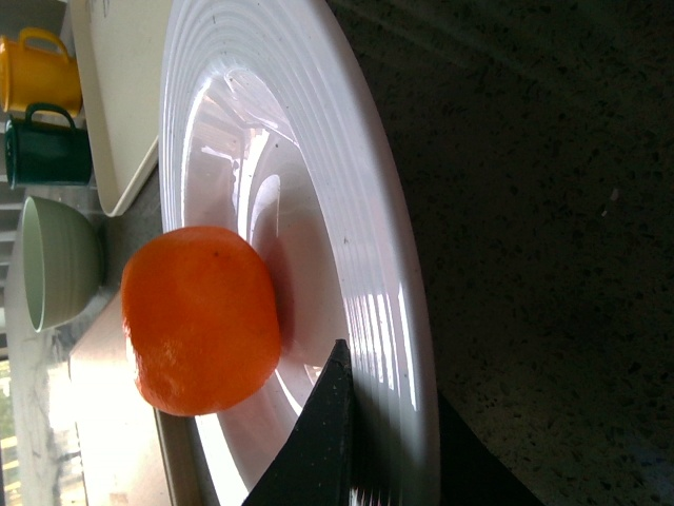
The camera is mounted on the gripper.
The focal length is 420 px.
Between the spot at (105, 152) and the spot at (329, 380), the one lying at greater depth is the spot at (105, 152).
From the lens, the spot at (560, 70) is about ten centimetres away.
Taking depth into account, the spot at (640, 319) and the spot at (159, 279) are fourteen centimetres apart.
